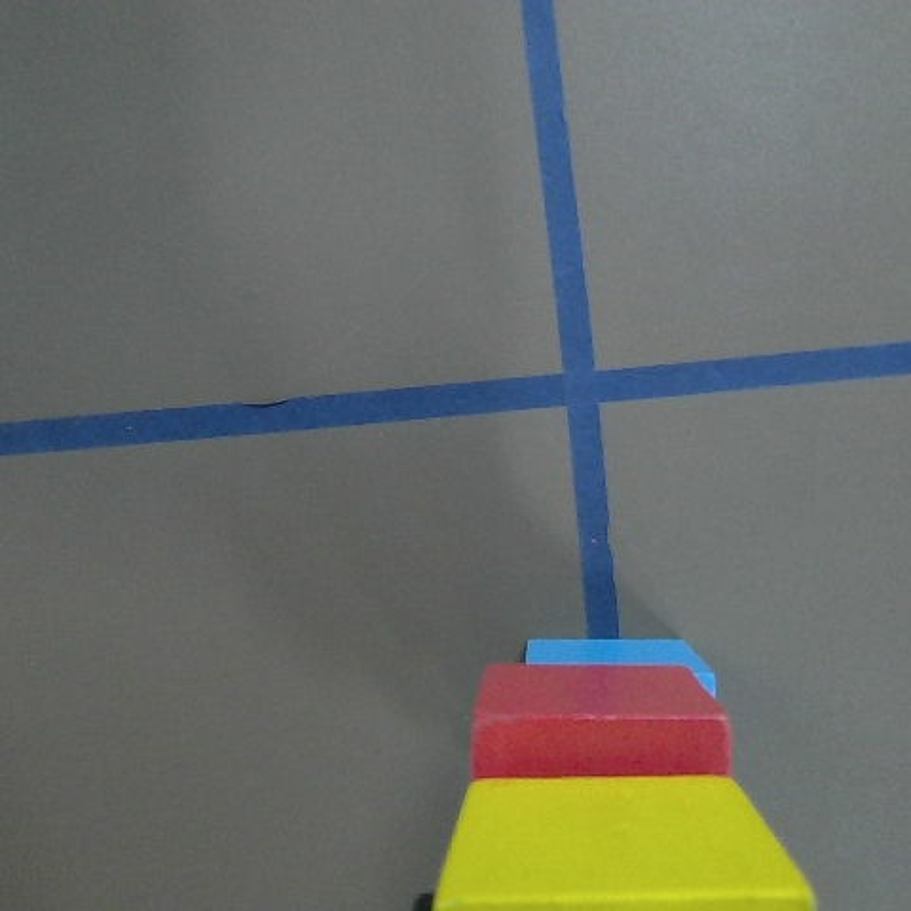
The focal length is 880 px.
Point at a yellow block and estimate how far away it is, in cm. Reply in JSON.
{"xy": [621, 845], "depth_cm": 13.8}
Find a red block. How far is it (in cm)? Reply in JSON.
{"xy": [602, 720], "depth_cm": 17.1}
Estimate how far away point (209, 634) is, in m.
0.266
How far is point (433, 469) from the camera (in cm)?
26.8
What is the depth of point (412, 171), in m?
0.269
